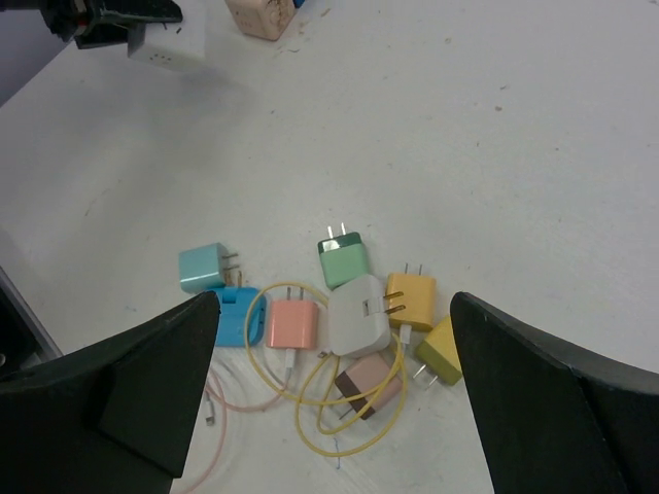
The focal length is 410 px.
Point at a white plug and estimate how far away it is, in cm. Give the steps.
Position in the image: (175, 46)
Edge pixels: (129, 36), (205, 36)
Size in the image = 205 - 129 = 76 px
Real size: about 7.1 cm
Distance = focal length * real size / size in the image = 410 * 7.1 / 76 = 38.3 cm
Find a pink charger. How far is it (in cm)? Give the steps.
Position in the image: (293, 318)
Edge pixels: (270, 317), (317, 320)
Size in the image = sqrt((317 - 270)^2 + (320 - 317)^2) = 47 px
Real size: about 4.2 cm
Distance = focal length * real size / size in the image = 410 * 4.2 / 47 = 36.6 cm
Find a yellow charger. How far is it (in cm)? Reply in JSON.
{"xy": [438, 352], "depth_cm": 32.3}
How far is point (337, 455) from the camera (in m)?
0.327
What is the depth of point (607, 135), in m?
0.382
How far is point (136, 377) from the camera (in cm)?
9.0
